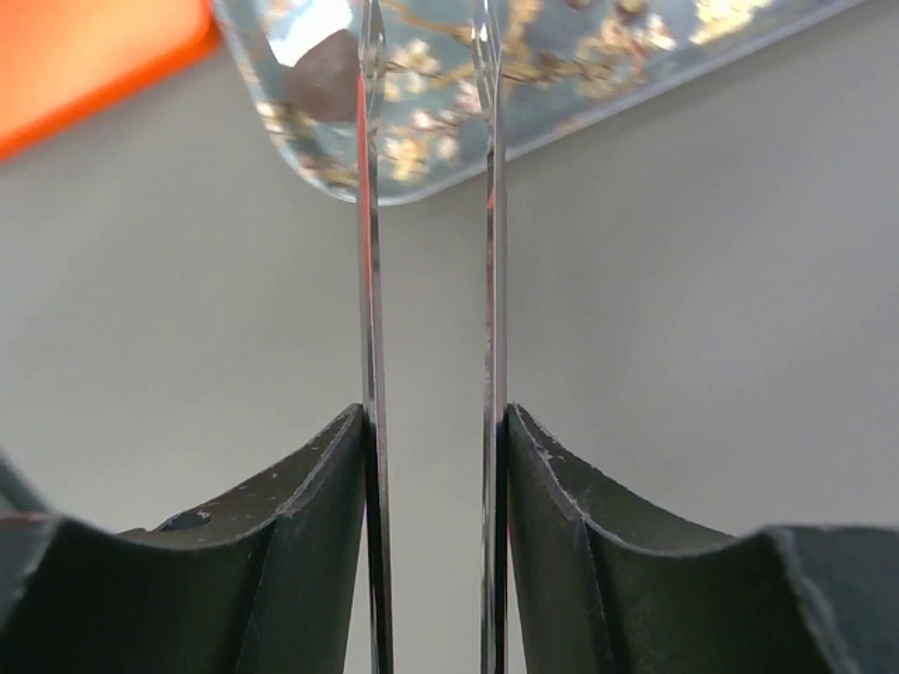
Prompt: Turning the image 90 degrees clockwise, in which half would the orange tray @ x=73, y=55 land, bottom or top?
Response: top

Prompt: If a crop mistakenly cut the part of the orange tray @ x=73, y=55 out of the photo, which half was removed, left or right?
Response: left

Prompt: Poking the blue blossom-patterned tray @ x=585, y=59 so it moves toward the image's vertical centre line: left or right side?
Response: right

